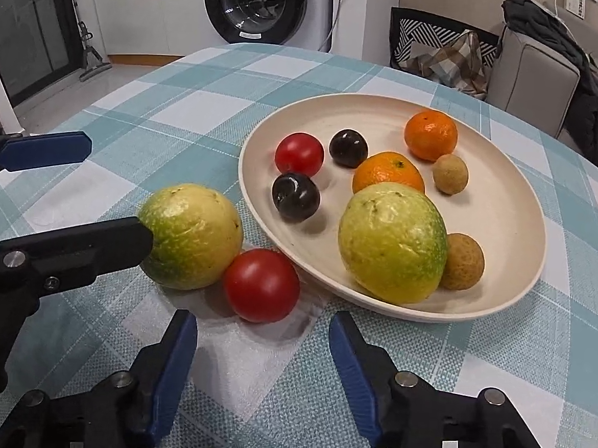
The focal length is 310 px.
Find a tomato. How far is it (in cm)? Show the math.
Pixel: (261, 284)
Edges: (250, 250), (274, 322)
Apparent span = √((274 - 250)² + (322 - 250)²) = 76 px
Actual span ≈ 3.1 cm
Depth = focal length × actual span / apparent span = 310 × 3.1 / 76 = 12.6 cm
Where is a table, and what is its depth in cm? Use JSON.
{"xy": [297, 425], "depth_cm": 10.9}
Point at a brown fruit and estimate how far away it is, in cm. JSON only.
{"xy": [462, 260], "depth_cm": 12.2}
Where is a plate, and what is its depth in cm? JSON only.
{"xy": [517, 267], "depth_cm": 12.9}
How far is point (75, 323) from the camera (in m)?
0.141
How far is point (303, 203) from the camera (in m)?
0.157
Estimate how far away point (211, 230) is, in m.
0.123
